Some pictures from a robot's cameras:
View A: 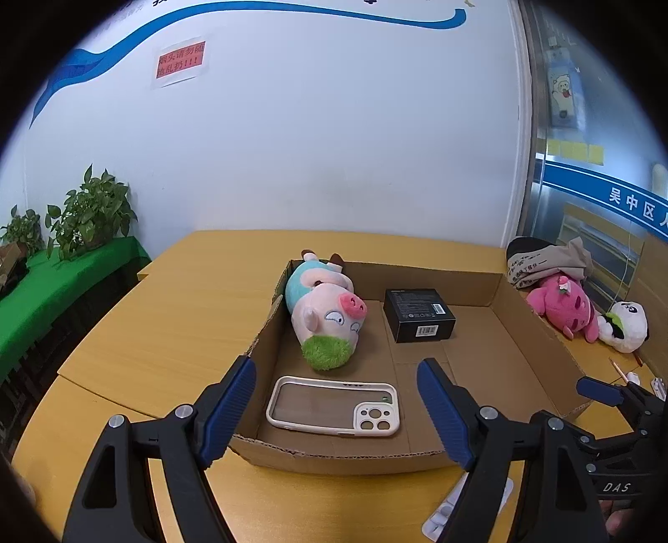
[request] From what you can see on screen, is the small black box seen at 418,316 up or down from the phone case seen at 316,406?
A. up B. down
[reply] A.
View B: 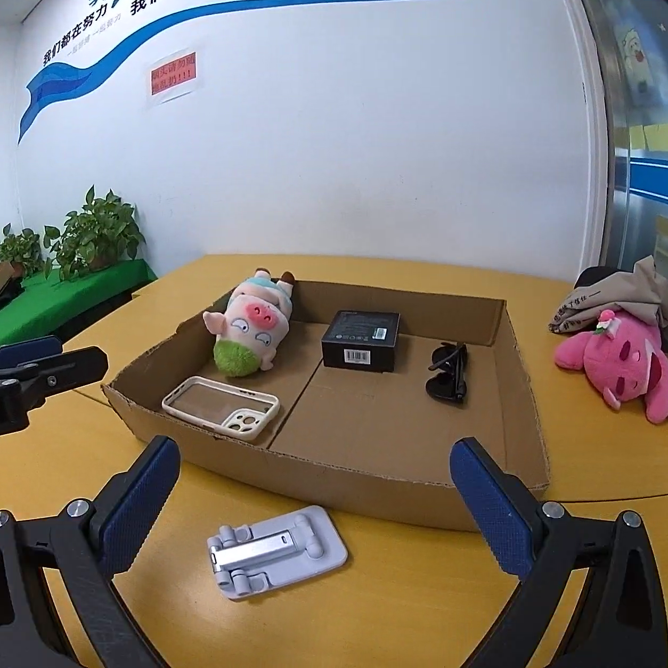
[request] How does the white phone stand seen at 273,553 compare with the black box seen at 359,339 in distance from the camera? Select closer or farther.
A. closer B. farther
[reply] A.
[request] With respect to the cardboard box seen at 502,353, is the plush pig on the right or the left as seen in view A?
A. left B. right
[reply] A.
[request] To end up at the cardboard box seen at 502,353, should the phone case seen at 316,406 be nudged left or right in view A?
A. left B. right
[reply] B.
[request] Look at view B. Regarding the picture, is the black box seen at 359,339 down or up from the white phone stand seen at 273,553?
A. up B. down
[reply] A.
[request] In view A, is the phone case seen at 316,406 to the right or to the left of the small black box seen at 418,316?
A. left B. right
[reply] A.
